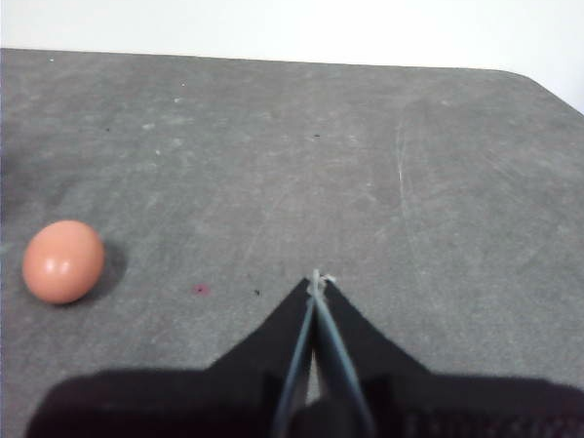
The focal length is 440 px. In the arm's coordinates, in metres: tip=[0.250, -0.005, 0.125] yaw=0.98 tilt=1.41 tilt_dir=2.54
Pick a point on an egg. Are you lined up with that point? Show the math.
Egg: pixel (63, 260)
Where the gripper would land if it went straight down: below the picture
Offset right in the picture ≈ -0.142 m
Offset up in the picture ≈ 0.101 m
Picture right, in the arm's axes = (cos(yaw), sin(yaw)) = (cos(0.98), sin(0.98)) = (0.557, 0.830)
Picture up, in the arm's axes = (-sin(yaw), cos(yaw)) = (-0.830, 0.557)
Move = offset right * picture right + offset up * picture up = -0.142 * (0.557, 0.830) + 0.101 * (-0.830, 0.557) = (-0.163, -0.062) m
Goal = tip + move = (0.250, -0.005) + (-0.163, -0.062) = (0.087, -0.067) m
Length of the move = sqrt((-0.163)^2 + (-0.062)^2) = 0.174 m
Lined up (within 0.02 m)? 0.174 >= 0.02, so no
